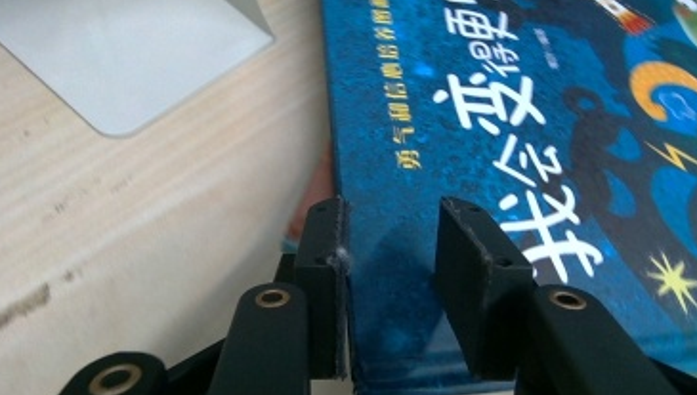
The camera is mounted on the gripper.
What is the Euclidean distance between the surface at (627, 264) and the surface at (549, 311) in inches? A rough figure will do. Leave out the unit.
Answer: 4
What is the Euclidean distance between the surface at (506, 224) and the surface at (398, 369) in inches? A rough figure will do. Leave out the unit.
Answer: 3
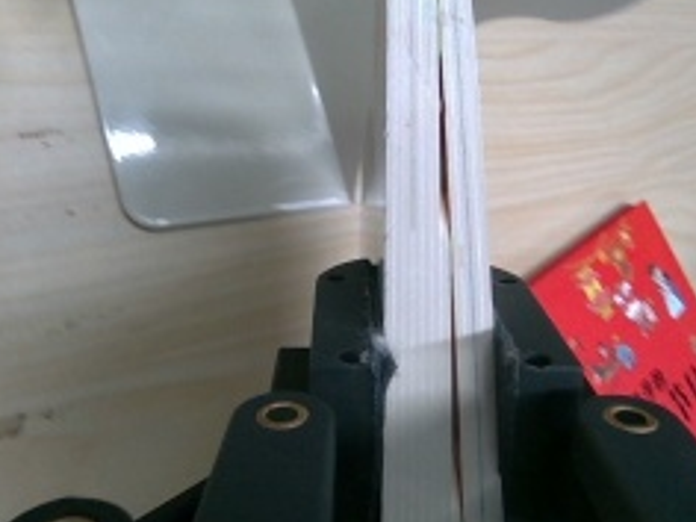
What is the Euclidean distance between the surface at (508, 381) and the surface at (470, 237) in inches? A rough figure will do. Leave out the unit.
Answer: 1
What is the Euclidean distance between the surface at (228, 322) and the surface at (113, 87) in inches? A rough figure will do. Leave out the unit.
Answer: 3
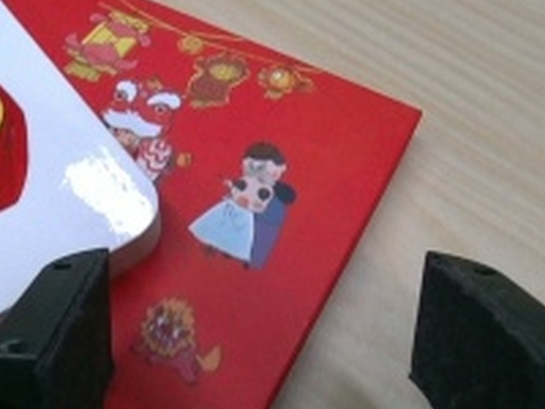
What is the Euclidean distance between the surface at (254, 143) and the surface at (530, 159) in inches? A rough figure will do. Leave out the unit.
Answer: 3
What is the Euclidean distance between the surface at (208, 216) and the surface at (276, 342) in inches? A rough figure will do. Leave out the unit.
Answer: 1
